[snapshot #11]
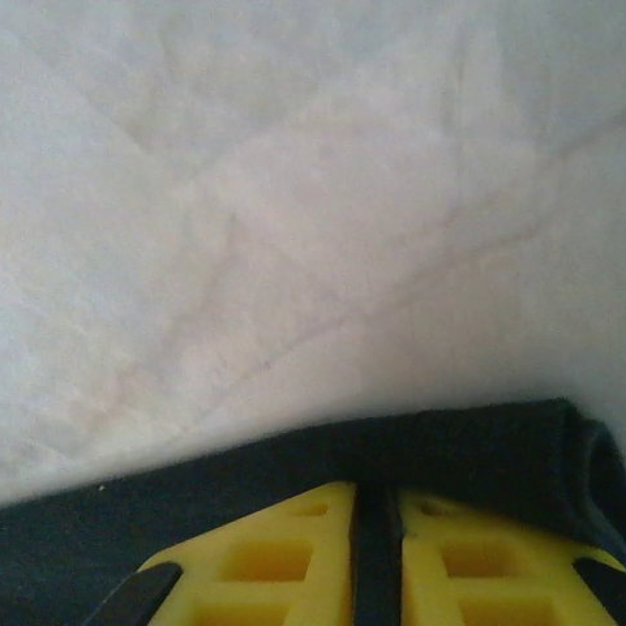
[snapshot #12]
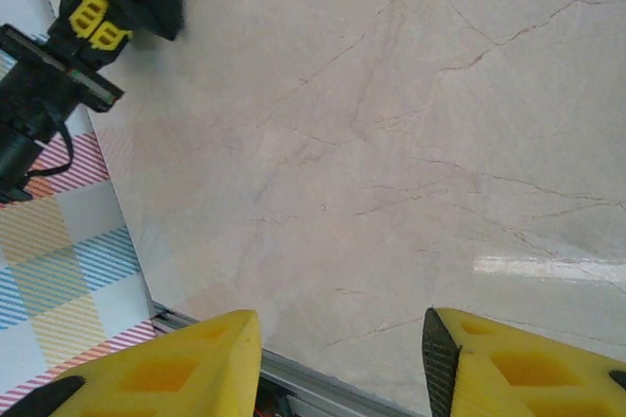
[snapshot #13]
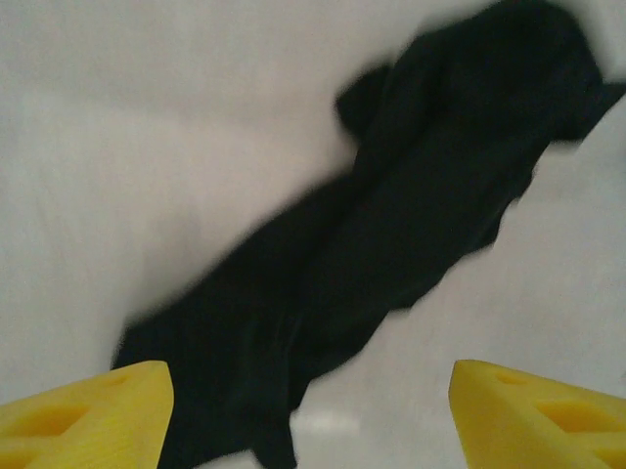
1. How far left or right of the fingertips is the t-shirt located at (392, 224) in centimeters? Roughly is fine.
Right by 6 centimeters.
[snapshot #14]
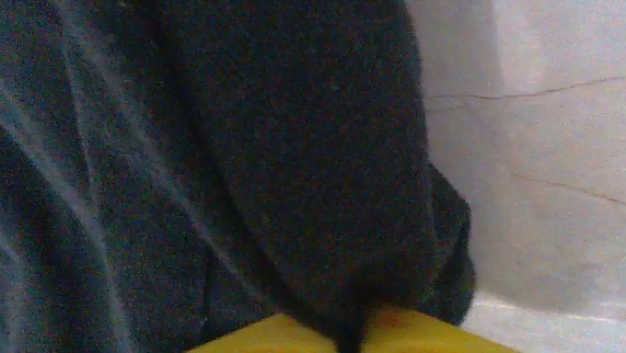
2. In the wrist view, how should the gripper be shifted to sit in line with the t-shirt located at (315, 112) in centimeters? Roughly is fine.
Left by 1 centimeter; up by 5 centimeters.
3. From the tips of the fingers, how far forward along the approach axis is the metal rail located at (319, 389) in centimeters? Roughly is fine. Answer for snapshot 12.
19 centimeters.
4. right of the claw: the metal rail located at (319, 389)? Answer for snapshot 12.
Nope.
